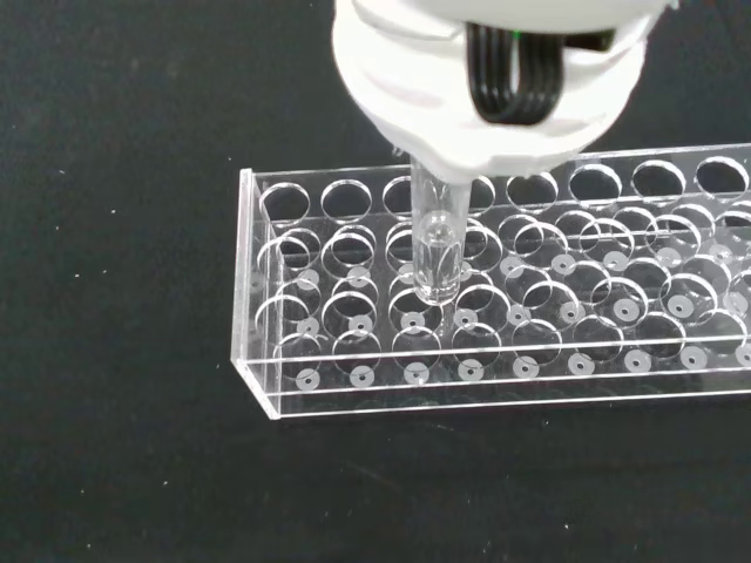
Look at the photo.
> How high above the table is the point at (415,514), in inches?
approx. 0.0 inches
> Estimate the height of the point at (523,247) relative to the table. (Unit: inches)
approx. 0.7 inches
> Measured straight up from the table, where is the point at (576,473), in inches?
approx. 0.0 inches
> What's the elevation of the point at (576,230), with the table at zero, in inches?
approx. 0.7 inches
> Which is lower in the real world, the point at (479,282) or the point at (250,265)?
the point at (479,282)
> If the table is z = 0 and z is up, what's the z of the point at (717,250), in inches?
approx. 0.6 inches
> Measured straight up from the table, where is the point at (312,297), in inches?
approx. 0.7 inches
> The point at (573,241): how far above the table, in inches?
approx. 0.6 inches
